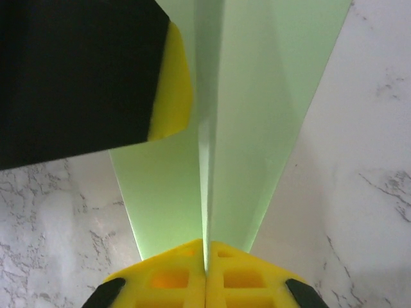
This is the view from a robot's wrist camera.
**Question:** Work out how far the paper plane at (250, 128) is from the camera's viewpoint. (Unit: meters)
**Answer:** 0.111 meters.

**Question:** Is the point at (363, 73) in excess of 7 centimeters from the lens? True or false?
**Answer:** True.

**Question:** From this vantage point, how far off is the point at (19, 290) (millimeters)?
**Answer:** 120 millimeters.

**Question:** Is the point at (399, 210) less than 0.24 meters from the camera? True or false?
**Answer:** True.

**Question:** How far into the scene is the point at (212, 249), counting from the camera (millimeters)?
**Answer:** 81 millimeters.

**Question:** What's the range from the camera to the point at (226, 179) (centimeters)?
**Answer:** 10.9 centimeters.

